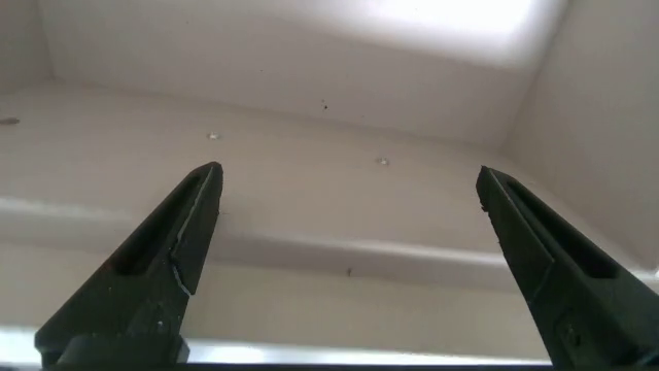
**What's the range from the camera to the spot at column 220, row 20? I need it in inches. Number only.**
8.9

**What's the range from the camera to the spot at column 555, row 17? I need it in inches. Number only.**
8.5

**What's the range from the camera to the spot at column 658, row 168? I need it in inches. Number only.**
5.9

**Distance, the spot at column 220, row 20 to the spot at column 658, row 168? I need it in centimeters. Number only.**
25.7

